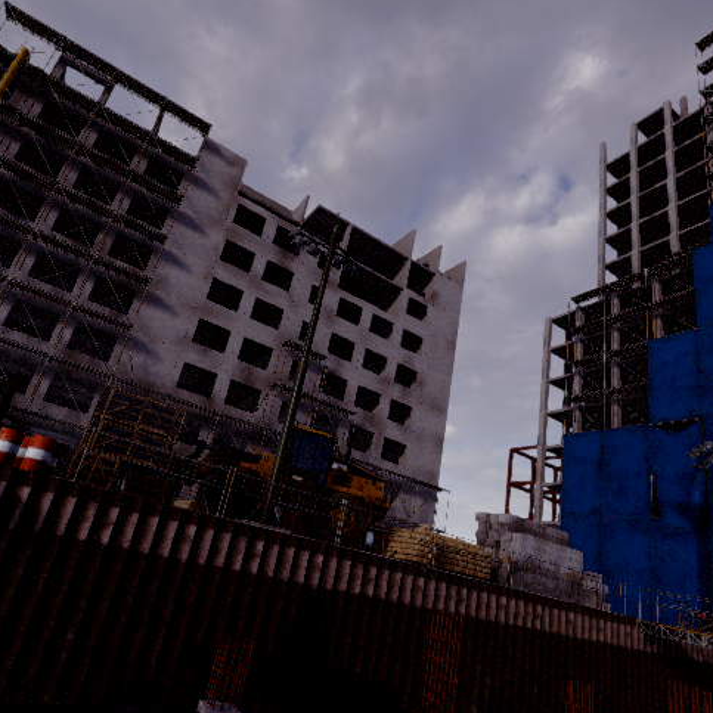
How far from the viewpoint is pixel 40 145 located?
3517 cm

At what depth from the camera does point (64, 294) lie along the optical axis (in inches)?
1307

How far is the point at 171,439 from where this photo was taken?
1328 centimetres

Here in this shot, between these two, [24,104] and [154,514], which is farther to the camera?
[24,104]

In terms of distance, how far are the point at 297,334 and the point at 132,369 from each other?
1496 centimetres

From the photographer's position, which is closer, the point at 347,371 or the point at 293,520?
the point at 293,520

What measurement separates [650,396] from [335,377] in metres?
27.9

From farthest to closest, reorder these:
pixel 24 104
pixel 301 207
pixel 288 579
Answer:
1. pixel 301 207
2. pixel 24 104
3. pixel 288 579

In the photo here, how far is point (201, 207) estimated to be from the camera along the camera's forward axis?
135 ft

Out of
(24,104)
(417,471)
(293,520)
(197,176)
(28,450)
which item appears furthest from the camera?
(417,471)

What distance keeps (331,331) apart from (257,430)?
1240 centimetres

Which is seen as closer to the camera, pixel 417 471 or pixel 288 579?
pixel 288 579

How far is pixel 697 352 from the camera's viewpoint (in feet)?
135

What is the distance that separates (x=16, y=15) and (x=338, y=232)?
37099mm

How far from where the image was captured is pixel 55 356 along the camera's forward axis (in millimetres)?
30333

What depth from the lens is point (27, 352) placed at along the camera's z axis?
101 ft

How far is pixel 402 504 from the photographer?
44.8 meters

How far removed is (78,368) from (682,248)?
61.8 metres

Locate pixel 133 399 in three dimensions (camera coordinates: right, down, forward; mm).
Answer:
(-6345, 1235, 12932)

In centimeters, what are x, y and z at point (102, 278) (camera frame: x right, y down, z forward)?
(-1946, -589, 3526)

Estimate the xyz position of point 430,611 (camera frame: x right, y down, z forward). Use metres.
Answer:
(2.41, 8.55, 15.43)

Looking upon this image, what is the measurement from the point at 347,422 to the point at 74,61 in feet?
123

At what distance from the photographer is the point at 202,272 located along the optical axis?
39.6 metres
